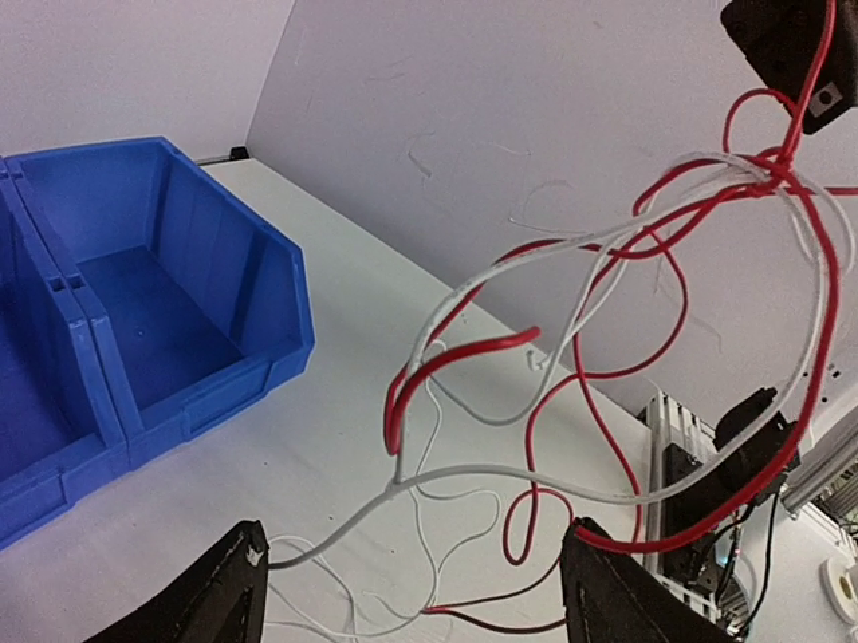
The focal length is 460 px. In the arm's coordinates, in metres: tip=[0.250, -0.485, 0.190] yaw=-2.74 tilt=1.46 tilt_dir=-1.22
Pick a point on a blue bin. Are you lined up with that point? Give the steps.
Blue bin: at (189, 288)
Going straight down, the gripper lands: below the picture
Error right in the picture ≈ -0.145 m
Error up in the picture ≈ 0.269 m
Picture right, in the arm's axes = (cos(yaw), sin(yaw)) = (cos(-2.74), sin(-2.74)) = (-0.920, -0.391)
Picture up, in the arm's axes = (-sin(yaw), cos(yaw)) = (0.391, -0.920)
Move = error right × picture right + error up × picture up = -0.145 × (-0.920, -0.391) + 0.269 × (0.391, -0.920) = (0.239, -0.191) m
Goal = tip + move = (0.250, -0.485) + (0.239, -0.191) = (0.489, -0.676) m
Length of the move = √(0.239² + (-0.191)²) = 0.306 m
Lined up (within 0.02 m)? 0.306 ≥ 0.02, so no
